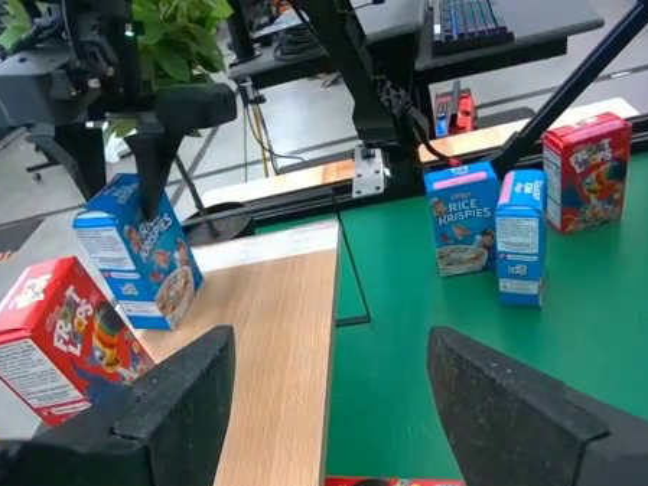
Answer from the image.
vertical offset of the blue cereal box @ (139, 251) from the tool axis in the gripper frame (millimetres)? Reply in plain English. The up/down move of the end effector in its own frame that lines it up with the blue cereal box @ (139, 251) is 61 millimetres down.
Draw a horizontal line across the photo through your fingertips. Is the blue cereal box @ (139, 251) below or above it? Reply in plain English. In the photo, the blue cereal box @ (139, 251) is above the fingertips.
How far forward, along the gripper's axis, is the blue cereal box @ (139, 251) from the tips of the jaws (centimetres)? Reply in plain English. The remaining forward travel before the fingers are even with the blue cereal box @ (139, 251) is 25.4 centimetres.
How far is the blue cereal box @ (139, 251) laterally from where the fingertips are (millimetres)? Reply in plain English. For the fingers to line up with the blue cereal box @ (139, 251), the hand should shift 130 millimetres to the left.
